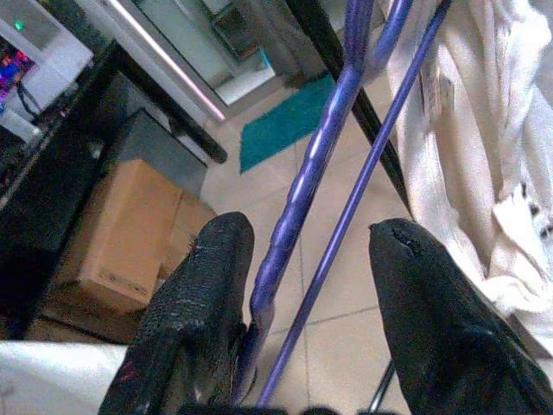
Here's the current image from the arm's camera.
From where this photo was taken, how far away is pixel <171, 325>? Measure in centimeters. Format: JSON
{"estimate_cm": 5.9}
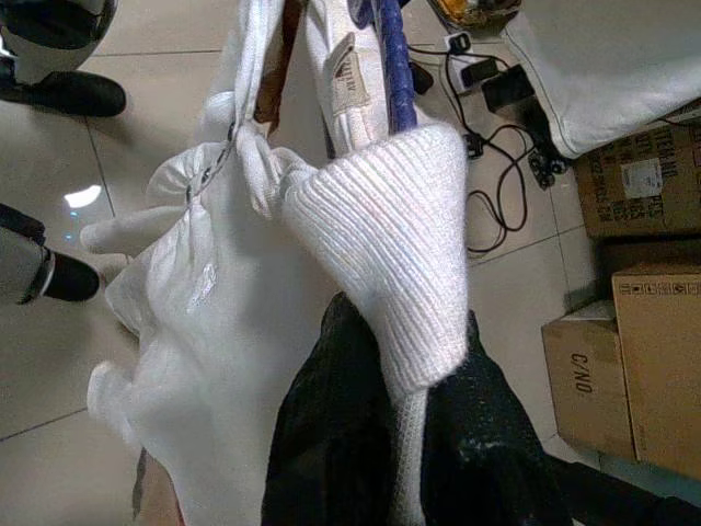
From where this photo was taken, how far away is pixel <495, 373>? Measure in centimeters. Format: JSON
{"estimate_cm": 6.2}
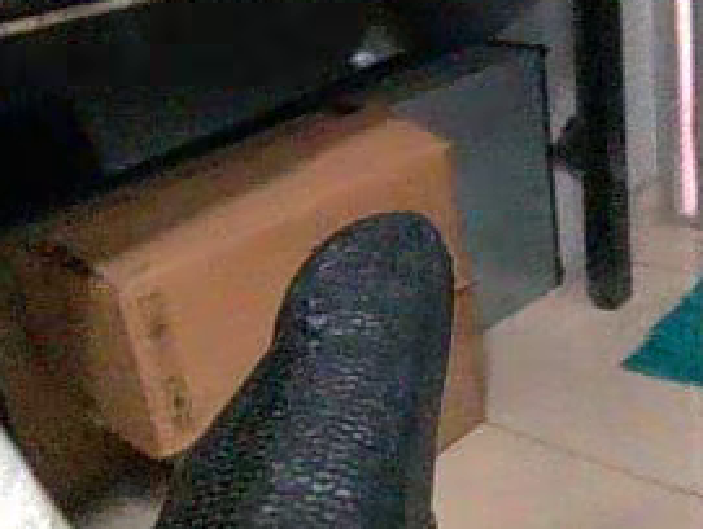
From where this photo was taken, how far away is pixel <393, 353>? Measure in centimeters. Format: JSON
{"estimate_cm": 7.1}
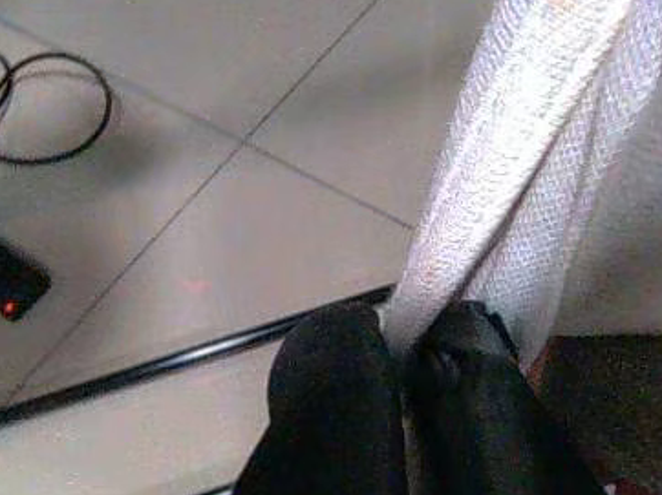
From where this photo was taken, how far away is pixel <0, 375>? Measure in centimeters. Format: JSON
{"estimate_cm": 78.8}
